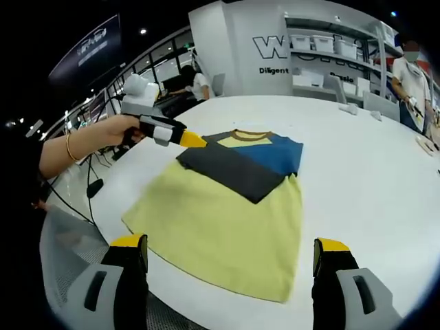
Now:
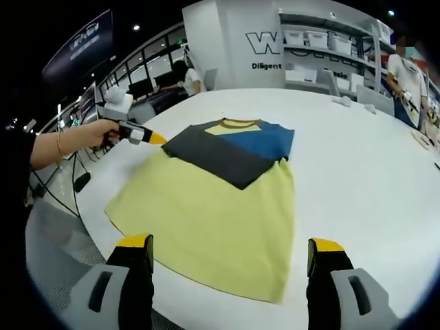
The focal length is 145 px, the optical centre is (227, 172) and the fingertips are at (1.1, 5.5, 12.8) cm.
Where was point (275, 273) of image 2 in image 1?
[283, 277]
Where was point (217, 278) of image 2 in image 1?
[230, 281]
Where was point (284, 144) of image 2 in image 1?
[294, 158]
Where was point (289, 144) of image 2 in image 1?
[298, 158]
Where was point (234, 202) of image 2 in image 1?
[247, 215]
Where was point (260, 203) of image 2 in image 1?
[271, 217]
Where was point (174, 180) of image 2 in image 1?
[191, 192]
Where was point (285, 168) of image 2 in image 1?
[294, 183]
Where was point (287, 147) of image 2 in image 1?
[296, 161]
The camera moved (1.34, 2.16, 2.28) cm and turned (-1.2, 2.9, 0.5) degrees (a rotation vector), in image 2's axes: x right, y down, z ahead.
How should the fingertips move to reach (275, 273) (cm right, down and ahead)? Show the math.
In image 1: (283, 277)
Lens distortion: too large to triangulate
Estimated depth ~ 12.9 cm
Right of the camera ~ 5.4 cm
Down from the camera ~ 11.5 cm
Offset = (right, down, depth) - fingertips = (5.4, 11.5, 12.9) - (1.1, 5.5, 12.8) = (4.3, 6.0, 0.1) cm
Is that point where the fingertips would close? no
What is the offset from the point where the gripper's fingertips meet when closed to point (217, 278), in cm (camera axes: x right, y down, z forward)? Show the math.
In image 1: (230, 281)
Lens distortion: too large to triangulate
Estimated depth ~ 13.5 cm
Right of the camera ~ -1.2 cm
Down from the camera ~ 12.4 cm
Offset = (right, down, depth) - fingertips = (-1.2, 12.4, 13.5) - (1.1, 5.5, 12.8) = (-2.3, 6.9, 0.7) cm
Is that point where the fingertips would close? no
